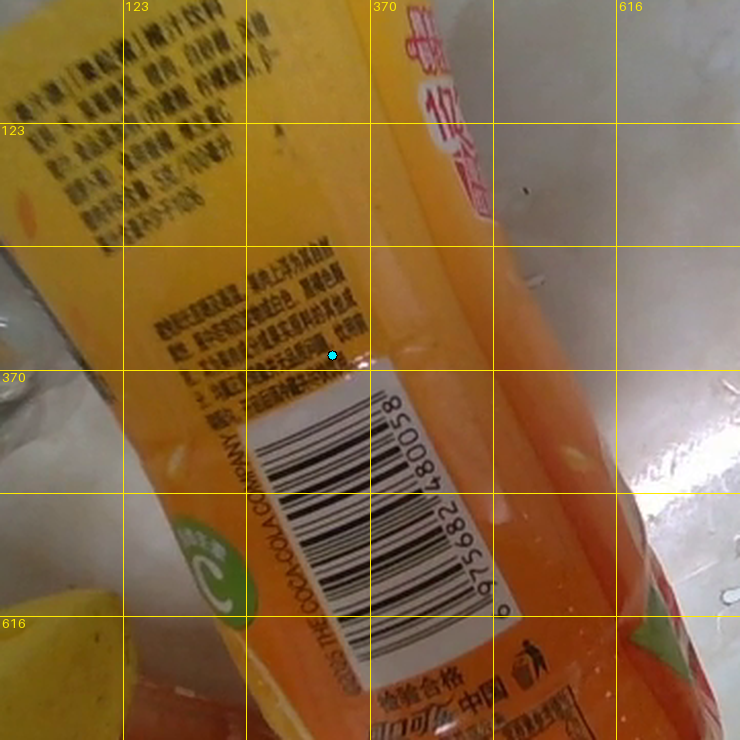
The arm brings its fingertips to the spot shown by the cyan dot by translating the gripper 1 centimetre to the left, 4 centimetres up and 0 centimetres forward.
